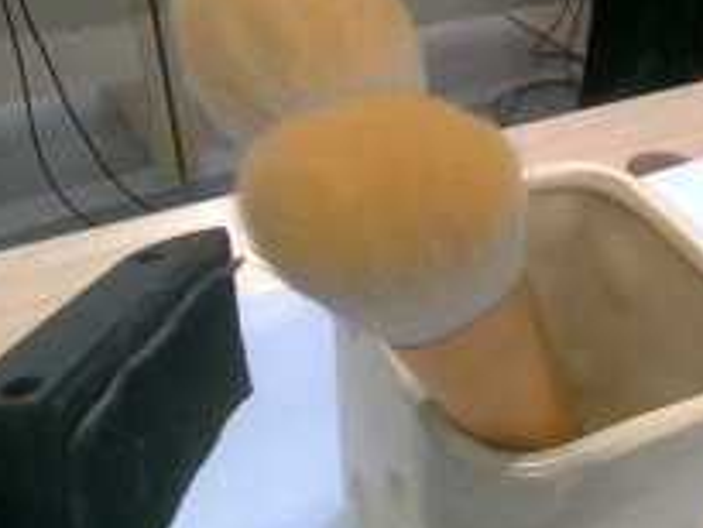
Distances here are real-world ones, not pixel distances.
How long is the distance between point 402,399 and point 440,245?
0.06 m

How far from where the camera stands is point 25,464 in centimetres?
6.5

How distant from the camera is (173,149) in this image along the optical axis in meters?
1.49

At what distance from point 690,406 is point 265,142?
0.285 ft

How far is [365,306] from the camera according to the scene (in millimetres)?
88

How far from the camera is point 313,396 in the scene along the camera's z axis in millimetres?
271

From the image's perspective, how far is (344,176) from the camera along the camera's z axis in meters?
0.08

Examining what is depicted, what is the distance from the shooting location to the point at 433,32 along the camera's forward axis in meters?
1.72

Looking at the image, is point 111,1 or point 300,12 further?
point 111,1

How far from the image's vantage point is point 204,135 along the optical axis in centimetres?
152.5

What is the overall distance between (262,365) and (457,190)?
0.21m

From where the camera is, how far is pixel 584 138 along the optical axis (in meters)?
0.44

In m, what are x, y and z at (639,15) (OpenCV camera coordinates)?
(0.530, -0.461, 1.284)

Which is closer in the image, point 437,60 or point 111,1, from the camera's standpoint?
point 111,1

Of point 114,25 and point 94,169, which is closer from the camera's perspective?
point 114,25

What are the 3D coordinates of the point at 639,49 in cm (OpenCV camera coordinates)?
(54.8, -41.0, 133.1)

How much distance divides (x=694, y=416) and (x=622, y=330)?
7.4 cm

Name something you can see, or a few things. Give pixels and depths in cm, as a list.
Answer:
- cup [567, 485]: 12.1 cm
